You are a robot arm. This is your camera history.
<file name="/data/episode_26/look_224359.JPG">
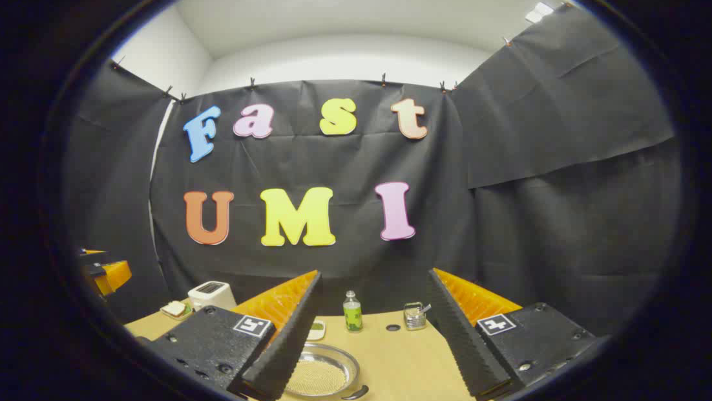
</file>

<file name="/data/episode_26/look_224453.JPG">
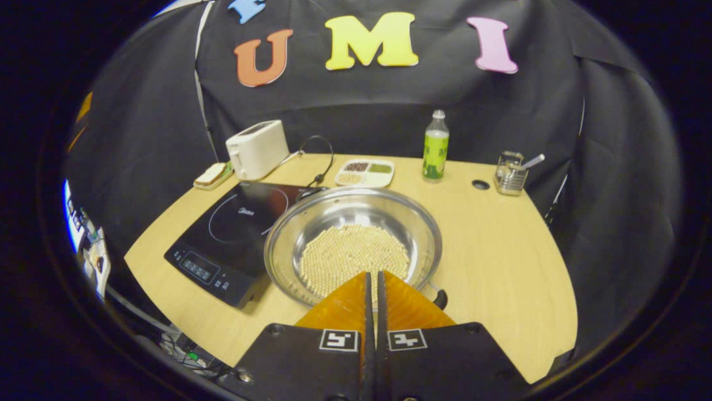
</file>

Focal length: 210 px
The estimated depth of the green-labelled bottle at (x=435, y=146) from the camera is 48.5 cm.
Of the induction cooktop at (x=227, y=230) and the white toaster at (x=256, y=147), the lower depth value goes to the induction cooktop.
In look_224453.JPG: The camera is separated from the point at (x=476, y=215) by 42.0 cm.
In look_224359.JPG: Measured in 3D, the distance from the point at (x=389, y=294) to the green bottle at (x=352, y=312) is 36.1 cm.
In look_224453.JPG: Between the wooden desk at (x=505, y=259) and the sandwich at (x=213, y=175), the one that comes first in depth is the wooden desk.
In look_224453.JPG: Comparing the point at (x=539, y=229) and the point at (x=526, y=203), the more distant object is the point at (x=526, y=203).
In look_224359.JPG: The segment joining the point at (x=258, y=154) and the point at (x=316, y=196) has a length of 40.9 cm.
